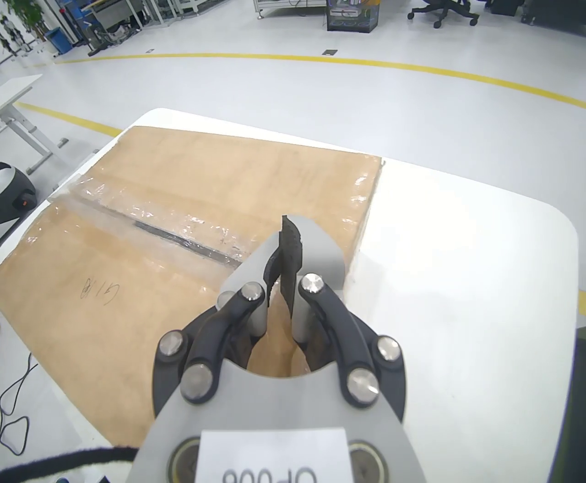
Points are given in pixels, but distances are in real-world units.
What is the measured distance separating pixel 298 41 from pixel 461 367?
2.845m

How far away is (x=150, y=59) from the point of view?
268.6cm

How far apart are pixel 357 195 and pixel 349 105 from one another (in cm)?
163.7

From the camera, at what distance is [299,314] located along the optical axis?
87 millimetres

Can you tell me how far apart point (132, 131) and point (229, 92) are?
195.7 centimetres

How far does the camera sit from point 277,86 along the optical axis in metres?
1.770

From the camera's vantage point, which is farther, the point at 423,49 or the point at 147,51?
the point at 147,51

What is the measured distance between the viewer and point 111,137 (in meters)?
1.843

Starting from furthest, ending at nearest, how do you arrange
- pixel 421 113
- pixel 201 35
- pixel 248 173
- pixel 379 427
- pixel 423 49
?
pixel 201 35
pixel 423 49
pixel 421 113
pixel 248 173
pixel 379 427

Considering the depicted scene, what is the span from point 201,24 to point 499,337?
14.937 feet

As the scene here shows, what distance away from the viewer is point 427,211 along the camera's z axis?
0.314 meters

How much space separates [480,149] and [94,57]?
5433 millimetres

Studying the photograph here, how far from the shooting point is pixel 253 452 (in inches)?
1.75

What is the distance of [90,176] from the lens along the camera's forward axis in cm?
22.7

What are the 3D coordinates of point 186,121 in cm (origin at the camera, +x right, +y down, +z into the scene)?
(-26.9, -30.1, 57.8)

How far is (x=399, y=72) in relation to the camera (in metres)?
1.594

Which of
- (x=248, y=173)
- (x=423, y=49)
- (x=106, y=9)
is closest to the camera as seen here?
(x=248, y=173)

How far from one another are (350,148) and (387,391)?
1.388m

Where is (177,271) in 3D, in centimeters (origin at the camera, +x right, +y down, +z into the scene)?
(-7.2, 2.5, 14.4)

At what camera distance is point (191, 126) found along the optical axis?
22.10 inches

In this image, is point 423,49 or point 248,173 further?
point 423,49

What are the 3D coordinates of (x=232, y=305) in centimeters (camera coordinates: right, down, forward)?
(-2.0, 2.6, 8.0)

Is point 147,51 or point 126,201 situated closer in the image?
point 126,201
